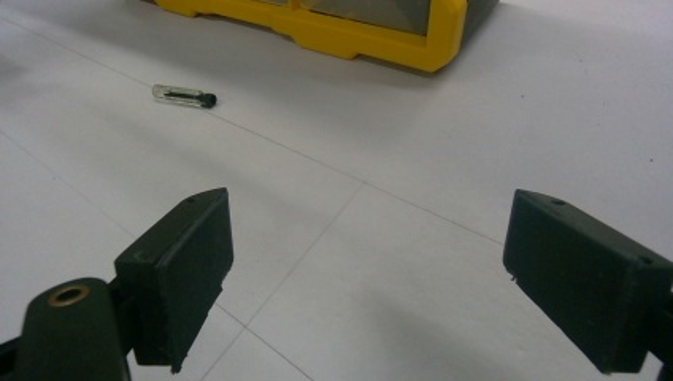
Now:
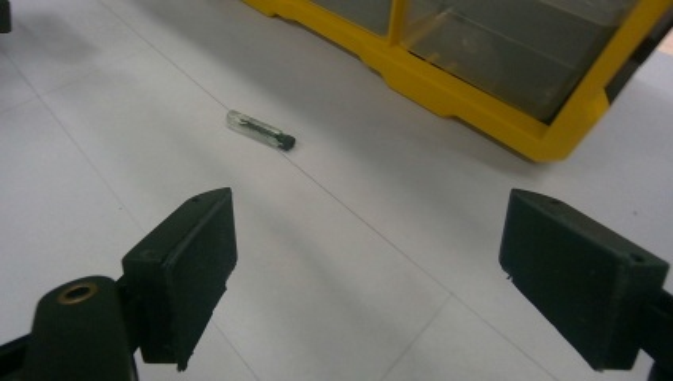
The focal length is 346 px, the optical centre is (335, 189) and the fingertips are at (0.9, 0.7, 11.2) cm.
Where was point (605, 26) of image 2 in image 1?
out of view
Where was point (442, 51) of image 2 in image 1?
[339, 5]
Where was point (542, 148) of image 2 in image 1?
[429, 55]
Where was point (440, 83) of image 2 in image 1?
[340, 27]
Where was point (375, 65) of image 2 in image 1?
[285, 30]
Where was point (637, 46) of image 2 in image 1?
out of view
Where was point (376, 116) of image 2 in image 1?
[291, 70]
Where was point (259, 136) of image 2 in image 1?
[183, 102]
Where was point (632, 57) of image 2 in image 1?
out of view
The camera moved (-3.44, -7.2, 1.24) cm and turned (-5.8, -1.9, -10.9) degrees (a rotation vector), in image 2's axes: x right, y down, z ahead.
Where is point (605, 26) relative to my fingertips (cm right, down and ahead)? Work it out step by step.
Match in image 1: out of view, so can't triangulate
Depth ≈ 15.6 cm
Right of the camera ≈ 12.3 cm
Down from the camera ≈ -7.5 cm
Offset = (right, down, depth) - fingertips = (12.3, -7.5, 15.6) - (0.9, 0.7, 11.2) = (11.4, -8.2, 4.4) cm
Between the fingers? no
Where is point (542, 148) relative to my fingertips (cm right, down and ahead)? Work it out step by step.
Match in image 1: (429, 55)
Lens distortion: small
With the camera's turn undone = (429, 55) rotated by (5.8, 1.9, 10.9) degrees = (474, 34)
Shift in y = 34 - 148 = -114 px
Pixels from centre = 34 - 189 = -155 px
Depth = (focal length * move down - pixels from centre * move ahead) / shift = (346 * (-7.2) - (-155) * 1.24) / (-114) = (-2491.2 - (-192.2)) / (-114) = -2299 / (-114) = 20.2 cm
Right of the camera = (x - centre x) * depth / focal length = (542 - 335) * 20.2 / 346 = 12.1 cm
Down from the camera = (y - centre y) * depth / focal length = (148 - 189) * 20.2 / 346 = -2.4 cm
Offset = (right, down, depth) - fingertips = (12.1, -2.4, 20.2) - (0.9, 0.7, 11.2) = (11.2, -3.1, 9.0) cm
Between the fingers? no
